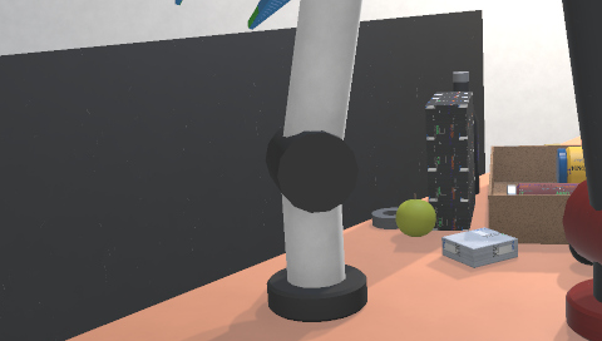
From the camera, how far is the box at pixel 479,247?
Answer: 112 centimeters
Tell me if point 468,102 is farther away than point 536,153.
Answer: no
In three-dimensional space, how far apart are point 536,153 and the box at pixel 479,247?
Answer: 51 centimeters
If I drew a straight line from point 23,77 to point 468,102, how long would it be?
Answer: 70 centimeters
I'm trying to tell which is farther from the camera, point 138,287 or point 23,77.
Answer: point 138,287
What depth does the camera see point 92,207 at?
Answer: 133 centimeters
Need depth of point 87,50 from the camera.
Answer: 130 centimeters
